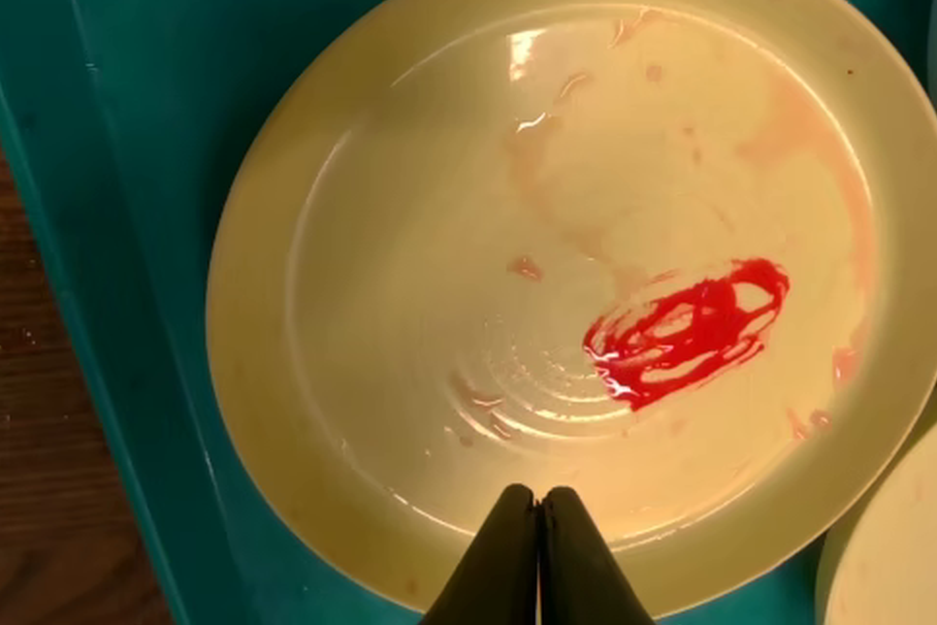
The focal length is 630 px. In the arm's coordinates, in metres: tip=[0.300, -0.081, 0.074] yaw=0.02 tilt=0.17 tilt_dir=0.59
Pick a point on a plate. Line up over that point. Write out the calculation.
Plate: at (586, 263)
Going straight down, the gripper lands at: (494, 316)
Offset right in the picture ~ 0.024 m
Offset up in the picture ~ 0.014 m
Picture right, in the arm's axes = (cos(yaw), sin(yaw)) = (cos(0.02), sin(0.02)) = (1.000, 0.020)
Picture up, in the arm's axes = (-sin(yaw), cos(yaw)) = (-0.020, 1.000)
Move = offset right * picture right + offset up * picture up = 0.024 * (1.000, 0.020) + 0.014 * (-0.020, 1.000) = (0.024, 0.014) m
Target = tip + move = (0.300, -0.081) + (0.024, 0.014) = (0.324, -0.067) m
Length of the move = sqrt(0.024**2 + 0.014**2) = 0.028 m
Lined up already (within 0.02 m)? 0.028 >= 0.02, so no
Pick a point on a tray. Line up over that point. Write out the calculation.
Tray: at (142, 41)
Going straight down, the gripper lands at: (494, 316)
Offset right in the picture ~ -0.076 m
Offset up in the picture ~ 0.068 m
Picture right, in the arm's axes = (cos(yaw), sin(yaw)) = (cos(0.02), sin(0.02)) = (1.000, 0.020)
Picture up, in the arm's axes = (-sin(yaw), cos(yaw)) = (-0.020, 1.000)
Move = offset right * picture right + offset up * picture up = -0.076 * (1.000, 0.020) + 0.068 * (-0.020, 1.000) = (-0.077, 0.066) m
Target = tip + move = (0.300, -0.081) + (-0.077, 0.066) = (0.223, -0.015) m
Length of the move = sqrt((-0.077)**2 + 0.066**2) = 0.101 m
Lined up already (within 0.02 m)? 0.101 >= 0.02, so no
